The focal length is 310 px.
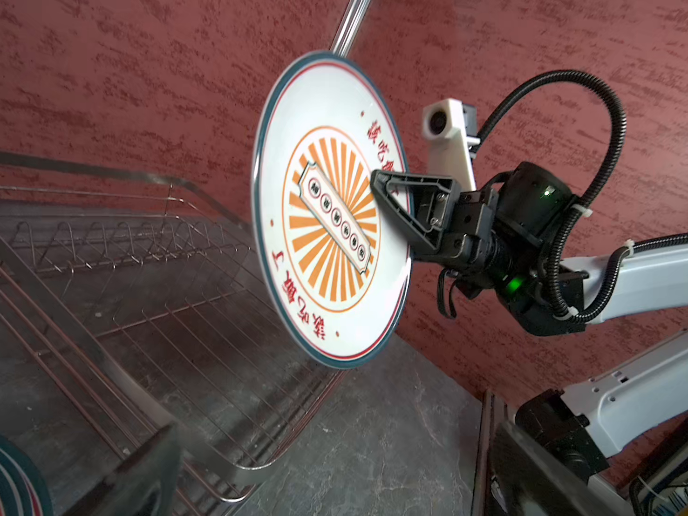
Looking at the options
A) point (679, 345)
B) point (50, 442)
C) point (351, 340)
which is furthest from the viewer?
point (679, 345)

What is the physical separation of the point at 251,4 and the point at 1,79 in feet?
1.354

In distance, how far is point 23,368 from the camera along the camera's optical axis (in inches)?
10.35

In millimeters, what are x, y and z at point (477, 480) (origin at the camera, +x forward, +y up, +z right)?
(445, -294, 188)

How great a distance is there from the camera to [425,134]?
12.00 inches

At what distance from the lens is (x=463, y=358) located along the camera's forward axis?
2.451ft

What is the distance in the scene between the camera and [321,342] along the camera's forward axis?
0.179m

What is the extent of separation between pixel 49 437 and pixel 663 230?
35.46 inches

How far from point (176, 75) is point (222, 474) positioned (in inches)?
24.29

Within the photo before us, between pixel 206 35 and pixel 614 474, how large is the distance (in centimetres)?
111.4

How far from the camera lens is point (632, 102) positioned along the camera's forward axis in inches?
23.66

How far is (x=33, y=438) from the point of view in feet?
0.743

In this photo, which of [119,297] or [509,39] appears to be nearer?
[119,297]

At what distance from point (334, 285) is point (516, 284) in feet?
0.737

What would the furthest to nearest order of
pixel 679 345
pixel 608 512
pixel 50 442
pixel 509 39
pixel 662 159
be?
pixel 509 39, pixel 662 159, pixel 679 345, pixel 50 442, pixel 608 512

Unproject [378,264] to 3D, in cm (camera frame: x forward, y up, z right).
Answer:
(25.2, -0.5, 2.7)

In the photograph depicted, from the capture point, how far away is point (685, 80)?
569 millimetres

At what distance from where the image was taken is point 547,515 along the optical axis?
73mm

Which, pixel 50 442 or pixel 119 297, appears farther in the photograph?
pixel 119 297

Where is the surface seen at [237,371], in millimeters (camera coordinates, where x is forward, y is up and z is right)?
(383, -131, -132)

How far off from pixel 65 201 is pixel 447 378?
781 mm

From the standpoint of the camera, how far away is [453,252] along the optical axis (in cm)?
25.8

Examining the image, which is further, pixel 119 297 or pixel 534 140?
pixel 534 140
